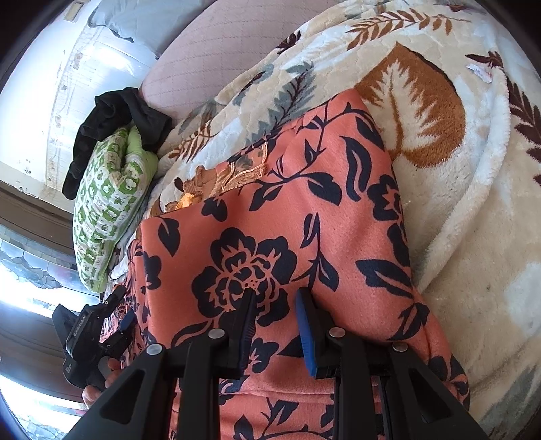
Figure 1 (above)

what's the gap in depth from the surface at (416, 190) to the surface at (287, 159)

Around 4.4 cm deeper.

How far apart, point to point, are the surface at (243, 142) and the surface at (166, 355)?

21.9 cm or so.

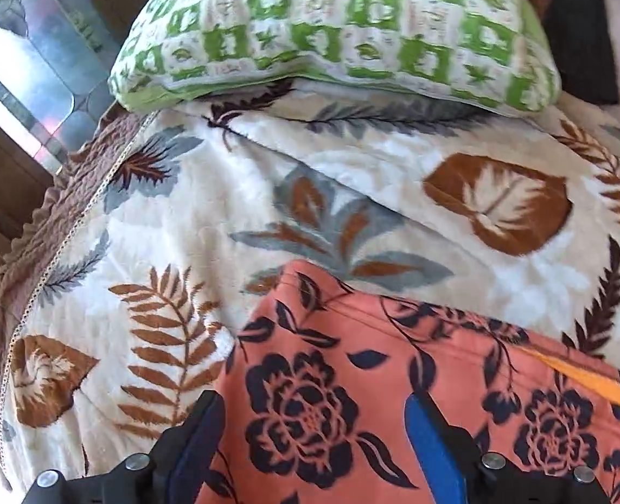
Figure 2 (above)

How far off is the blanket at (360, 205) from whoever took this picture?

Somewhere near 27.6 cm.

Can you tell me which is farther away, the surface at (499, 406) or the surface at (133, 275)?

The surface at (133, 275) lies farther out.

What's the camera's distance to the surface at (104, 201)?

Its depth is about 35.7 cm.

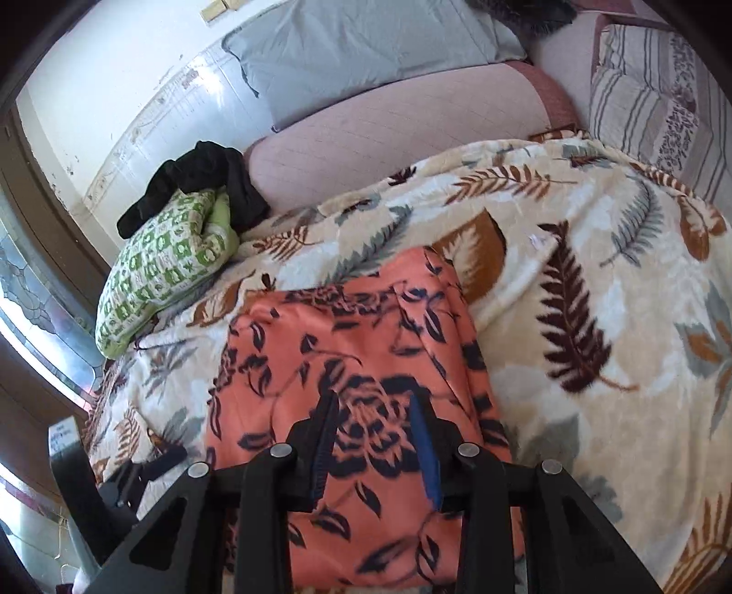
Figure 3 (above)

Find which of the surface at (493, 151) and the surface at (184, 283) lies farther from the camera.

I'd go with the surface at (184, 283).

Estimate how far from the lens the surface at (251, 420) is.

19.2 cm or so.

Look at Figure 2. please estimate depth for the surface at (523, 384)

16.7 cm or so.

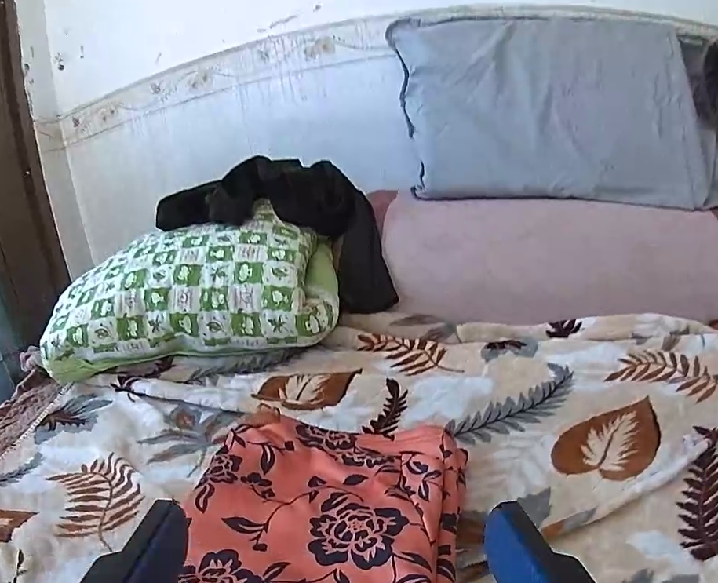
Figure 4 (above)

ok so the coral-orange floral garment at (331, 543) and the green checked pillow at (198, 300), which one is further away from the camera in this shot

the green checked pillow

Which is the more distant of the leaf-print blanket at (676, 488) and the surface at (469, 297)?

It's the surface at (469, 297).

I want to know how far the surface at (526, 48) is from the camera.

I'd say 78.7 cm.

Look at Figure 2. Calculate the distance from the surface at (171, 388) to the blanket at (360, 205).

About 21.2 cm apart.

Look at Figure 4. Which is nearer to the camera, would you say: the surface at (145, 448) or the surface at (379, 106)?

I'd say the surface at (145, 448).

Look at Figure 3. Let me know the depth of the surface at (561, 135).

Its depth is about 35.7 cm.

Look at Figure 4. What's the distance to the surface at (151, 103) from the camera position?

It's 109.7 cm away.

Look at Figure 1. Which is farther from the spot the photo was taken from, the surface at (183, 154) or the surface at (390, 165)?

Probably the surface at (183, 154).

